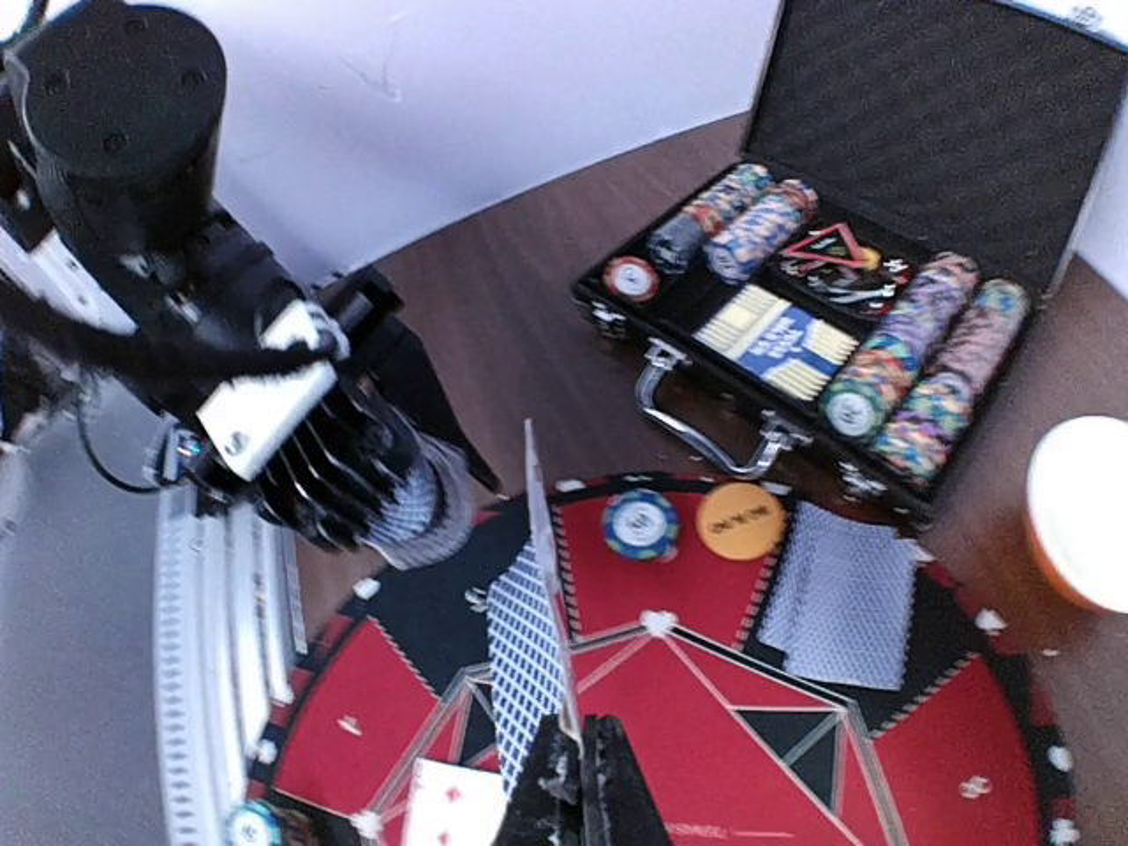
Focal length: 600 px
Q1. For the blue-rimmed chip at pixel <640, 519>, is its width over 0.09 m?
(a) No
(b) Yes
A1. (a)

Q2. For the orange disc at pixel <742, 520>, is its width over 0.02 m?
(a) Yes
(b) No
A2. (a)

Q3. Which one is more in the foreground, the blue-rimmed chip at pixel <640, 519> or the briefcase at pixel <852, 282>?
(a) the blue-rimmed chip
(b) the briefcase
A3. (a)

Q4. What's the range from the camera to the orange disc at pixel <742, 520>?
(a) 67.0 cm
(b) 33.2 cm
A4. (b)

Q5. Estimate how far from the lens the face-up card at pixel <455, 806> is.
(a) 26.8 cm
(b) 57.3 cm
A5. (a)

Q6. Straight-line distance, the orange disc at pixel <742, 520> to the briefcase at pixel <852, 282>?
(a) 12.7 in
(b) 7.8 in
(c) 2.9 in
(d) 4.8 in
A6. (b)

